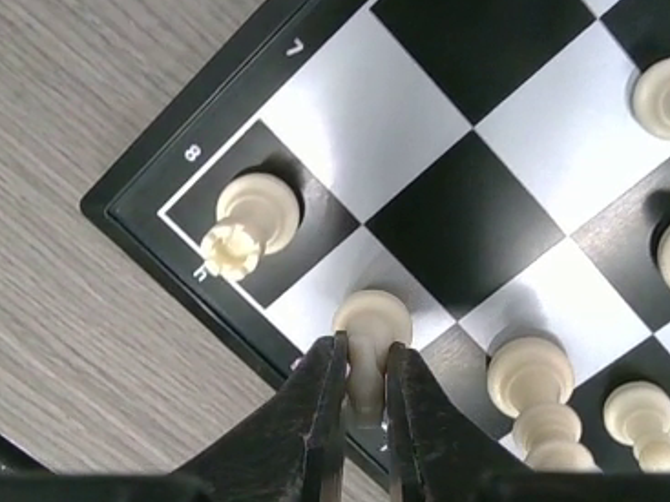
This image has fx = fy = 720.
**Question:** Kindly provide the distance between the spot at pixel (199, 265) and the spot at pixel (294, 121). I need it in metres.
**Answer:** 0.04

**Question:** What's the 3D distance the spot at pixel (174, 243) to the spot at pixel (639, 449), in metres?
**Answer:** 0.11

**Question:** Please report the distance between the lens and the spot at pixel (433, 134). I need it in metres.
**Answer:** 0.15

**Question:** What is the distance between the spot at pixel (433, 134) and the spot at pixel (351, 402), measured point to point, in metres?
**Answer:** 0.06

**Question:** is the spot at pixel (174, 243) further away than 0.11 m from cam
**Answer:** yes

